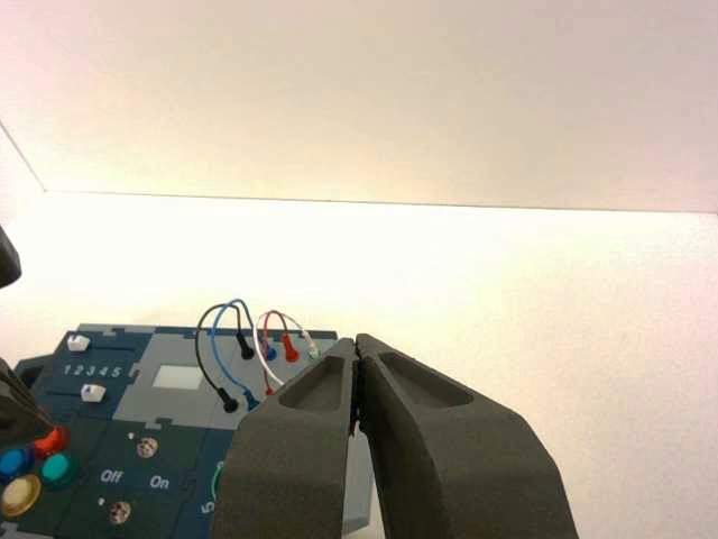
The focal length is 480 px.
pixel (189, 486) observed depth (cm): 36.8
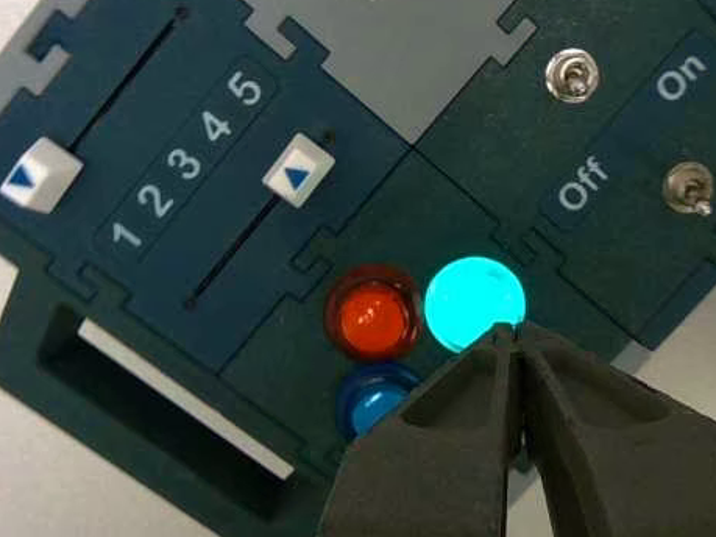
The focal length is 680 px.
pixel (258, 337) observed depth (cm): 22.9
